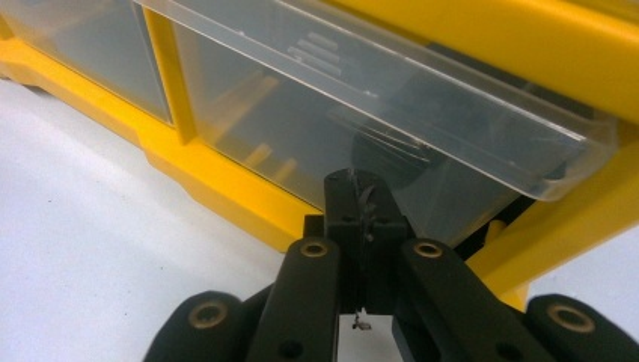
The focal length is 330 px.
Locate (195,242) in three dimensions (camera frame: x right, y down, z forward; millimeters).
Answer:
(-54, 27, 144)

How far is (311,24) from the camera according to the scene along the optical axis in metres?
0.07

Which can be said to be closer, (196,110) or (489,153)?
(489,153)

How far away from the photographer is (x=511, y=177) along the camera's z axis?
0.219ft

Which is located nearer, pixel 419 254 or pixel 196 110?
pixel 419 254

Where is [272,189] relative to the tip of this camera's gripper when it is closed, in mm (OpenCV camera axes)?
(-28, -3, 24)

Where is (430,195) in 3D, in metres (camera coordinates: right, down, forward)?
(0.033, 0.004, 0.098)

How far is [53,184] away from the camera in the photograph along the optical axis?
15.0 cm

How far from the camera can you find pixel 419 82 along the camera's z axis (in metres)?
0.07

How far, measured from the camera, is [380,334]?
125 millimetres

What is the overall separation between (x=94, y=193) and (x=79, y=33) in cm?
6.9

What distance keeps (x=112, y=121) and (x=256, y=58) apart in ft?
0.37

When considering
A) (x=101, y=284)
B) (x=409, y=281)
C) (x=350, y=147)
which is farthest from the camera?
(x=101, y=284)

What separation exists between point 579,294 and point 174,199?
197 millimetres

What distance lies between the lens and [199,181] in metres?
0.14

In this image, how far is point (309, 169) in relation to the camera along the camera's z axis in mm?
118

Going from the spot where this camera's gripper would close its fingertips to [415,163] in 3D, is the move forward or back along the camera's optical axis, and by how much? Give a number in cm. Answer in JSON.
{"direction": "back", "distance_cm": 2.1}

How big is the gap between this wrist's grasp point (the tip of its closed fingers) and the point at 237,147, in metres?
0.05

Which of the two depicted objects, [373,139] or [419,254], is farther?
[373,139]

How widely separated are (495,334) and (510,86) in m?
0.04

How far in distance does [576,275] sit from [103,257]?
218 mm

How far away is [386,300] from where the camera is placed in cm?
7.3

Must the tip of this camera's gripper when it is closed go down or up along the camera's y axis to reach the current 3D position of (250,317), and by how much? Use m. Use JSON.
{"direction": "down", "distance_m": 0.017}

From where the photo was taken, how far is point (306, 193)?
0.13m

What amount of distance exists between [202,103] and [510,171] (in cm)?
10.4

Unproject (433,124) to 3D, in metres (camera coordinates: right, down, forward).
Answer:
(0.024, -0.012, 0.068)

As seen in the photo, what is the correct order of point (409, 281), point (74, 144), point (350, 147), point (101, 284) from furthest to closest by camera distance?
point (74, 144)
point (101, 284)
point (350, 147)
point (409, 281)
